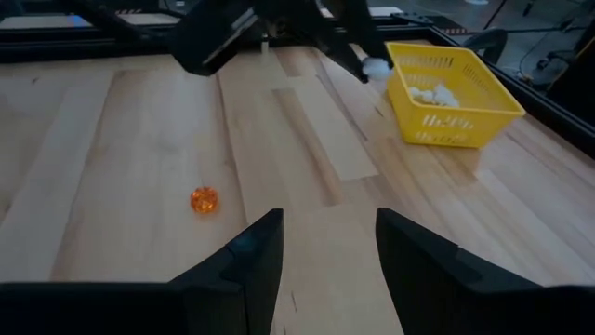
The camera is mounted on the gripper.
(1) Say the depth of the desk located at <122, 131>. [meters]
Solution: 0.318 metres
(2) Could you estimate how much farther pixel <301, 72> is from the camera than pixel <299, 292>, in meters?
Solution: 0.231 metres
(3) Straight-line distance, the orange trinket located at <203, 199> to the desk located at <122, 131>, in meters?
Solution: 0.142 metres
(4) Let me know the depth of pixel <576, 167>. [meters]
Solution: 0.324 metres
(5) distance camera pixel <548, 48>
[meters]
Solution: 2.621 metres
